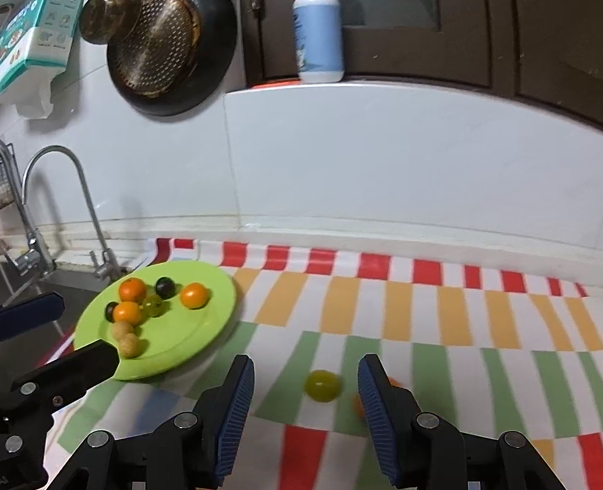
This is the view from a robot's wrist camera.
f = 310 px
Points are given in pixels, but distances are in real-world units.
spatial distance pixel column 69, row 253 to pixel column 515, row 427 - 0.84 metres
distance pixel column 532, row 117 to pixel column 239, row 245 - 0.46 metres
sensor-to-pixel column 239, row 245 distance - 0.46 metres
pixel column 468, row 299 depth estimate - 0.35 metres
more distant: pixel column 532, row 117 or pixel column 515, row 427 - pixel column 532, row 117
